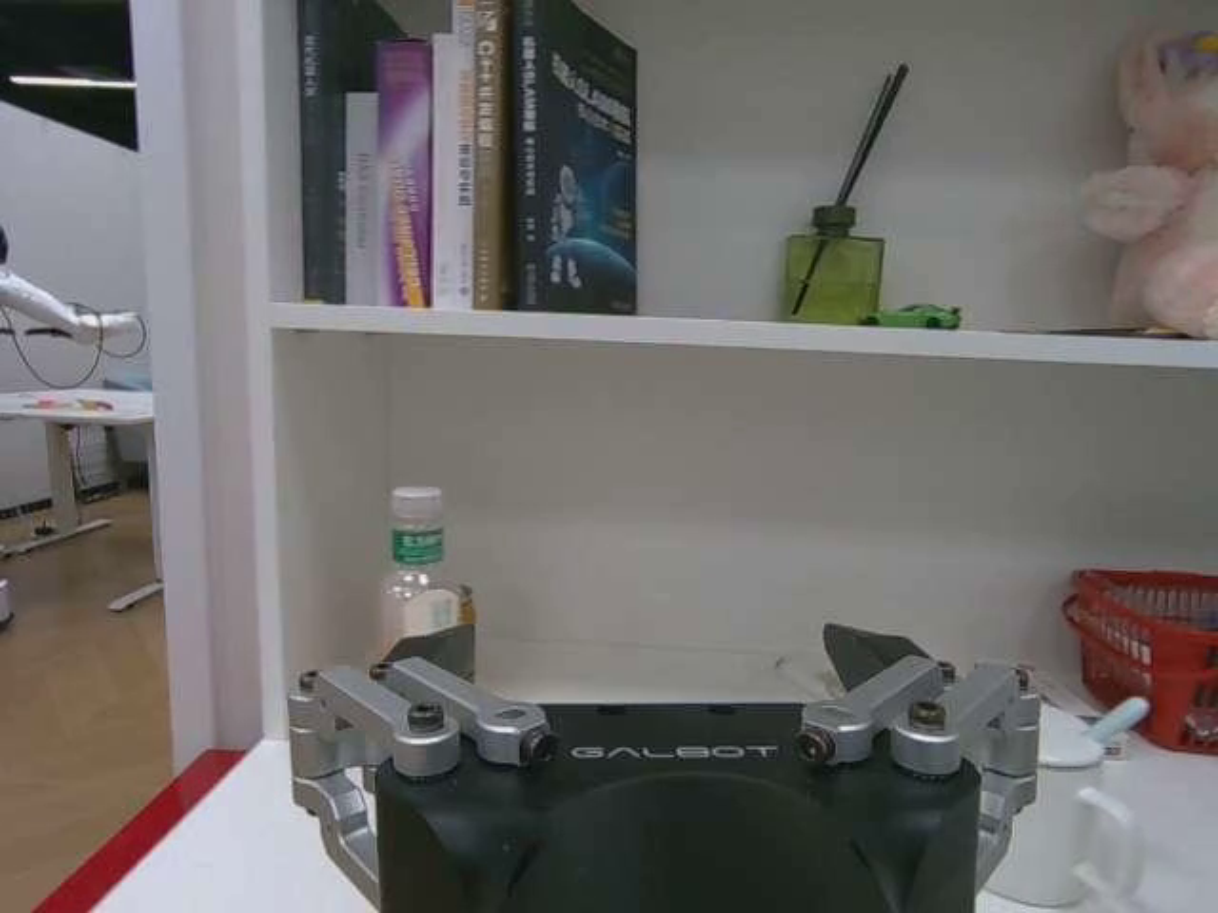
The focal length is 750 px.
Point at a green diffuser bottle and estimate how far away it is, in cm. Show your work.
Pixel: (834, 267)
Opposite edges: (787, 261), (882, 267)
Size in pixels = √((882 − 787)² + (267 − 261)²) = 95 px
True size ≈ 8.8 cm
Depth = focal length × true size / size in pixels = 750 × 8.8 / 95 = 69.5 cm
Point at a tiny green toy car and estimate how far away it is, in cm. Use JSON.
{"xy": [948, 322], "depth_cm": 55.3}
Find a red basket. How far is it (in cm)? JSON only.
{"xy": [1148, 626], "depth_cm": 62.6}
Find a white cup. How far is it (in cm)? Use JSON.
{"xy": [1059, 860], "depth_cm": 44.0}
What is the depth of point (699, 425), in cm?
77.4
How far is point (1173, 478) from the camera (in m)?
0.756
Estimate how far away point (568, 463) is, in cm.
78.9
